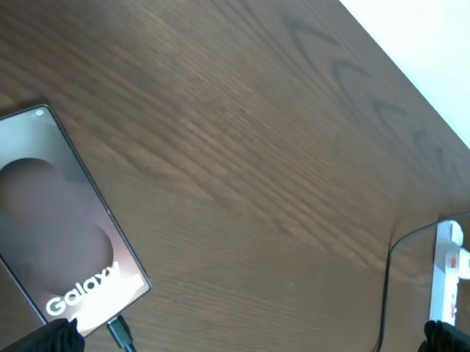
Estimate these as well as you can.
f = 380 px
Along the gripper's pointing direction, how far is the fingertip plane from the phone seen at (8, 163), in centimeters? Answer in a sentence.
Looking down the gripper's axis, the fingertips are behind the phone seen at (8, 163) by 16.4 centimeters.

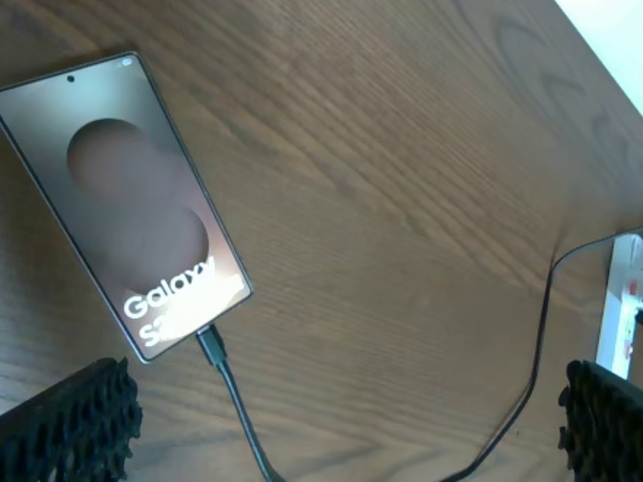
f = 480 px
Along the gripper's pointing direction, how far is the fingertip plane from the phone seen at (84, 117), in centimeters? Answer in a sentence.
Looking down the gripper's axis, the fingertips are behind the phone seen at (84, 117) by 17.5 centimeters.

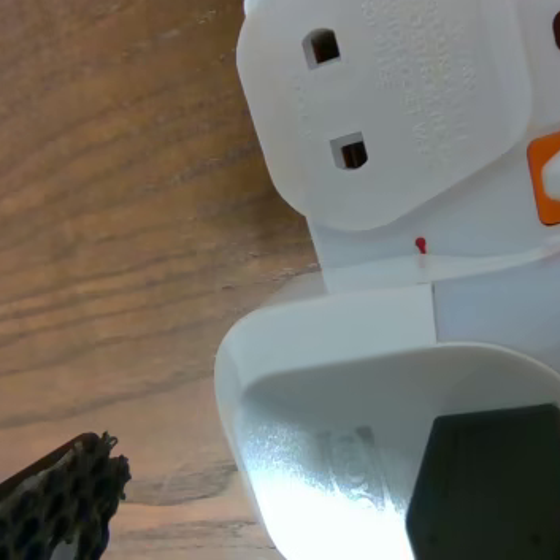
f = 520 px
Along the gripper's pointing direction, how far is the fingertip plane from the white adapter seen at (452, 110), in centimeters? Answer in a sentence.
Looking down the gripper's axis, the fingertips are behind the white adapter seen at (452, 110) by 1.8 centimeters.

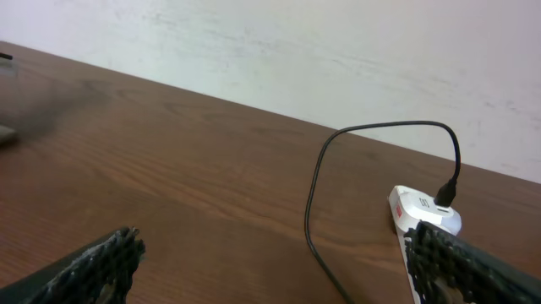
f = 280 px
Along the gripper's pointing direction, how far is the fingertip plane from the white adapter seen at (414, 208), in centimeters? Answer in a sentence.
Looking down the gripper's axis, the fingertips are behind the white adapter seen at (414, 208) by 19.4 centimeters.

